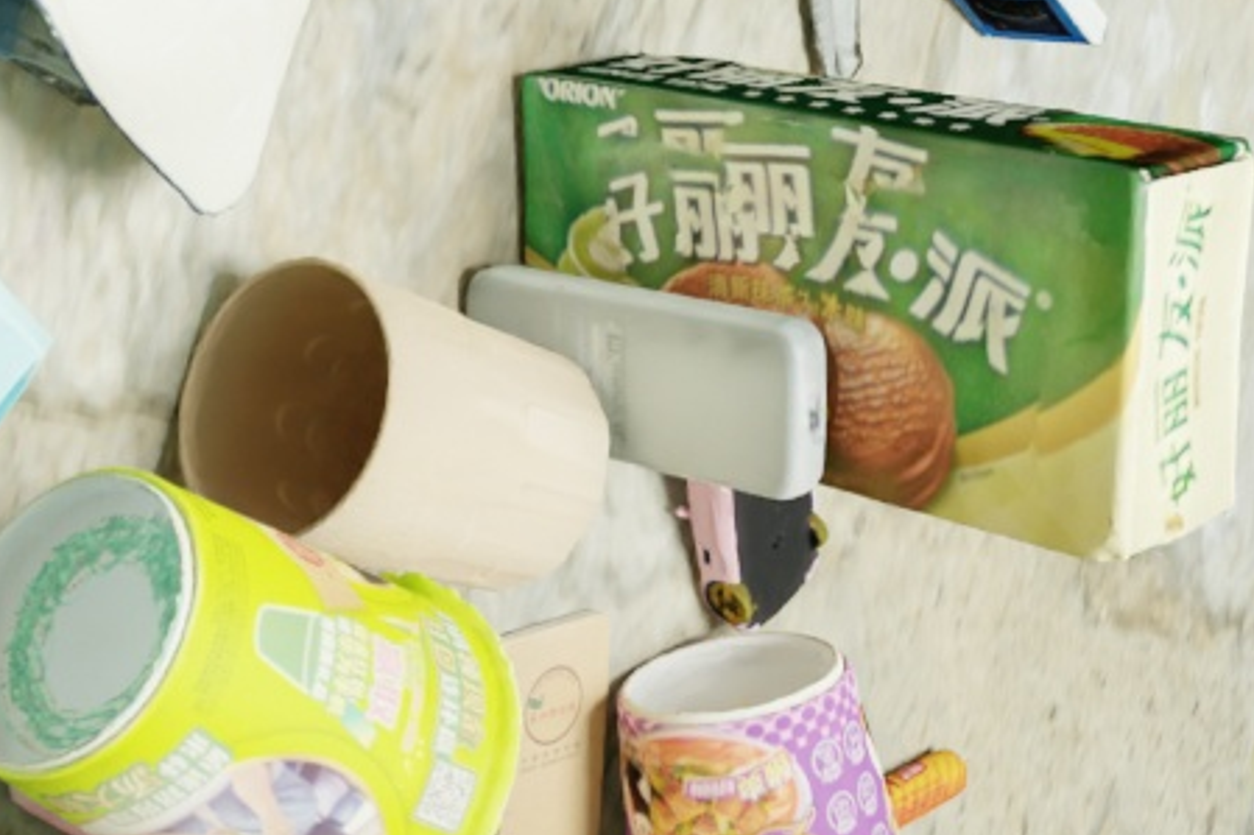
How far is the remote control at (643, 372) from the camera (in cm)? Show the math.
Edge pixels: (461, 309), (827, 377)
Real size parallel to the image plane ≈ 11.5 cm
Size in pixels = √((827 − 461)² + (377 − 309)²) = 372 px
Focal length ≈ 2560 px
Depth = focal length × real size ÷ size in pixels = 2560 × 11.5 ÷ 372 = 79.1 cm
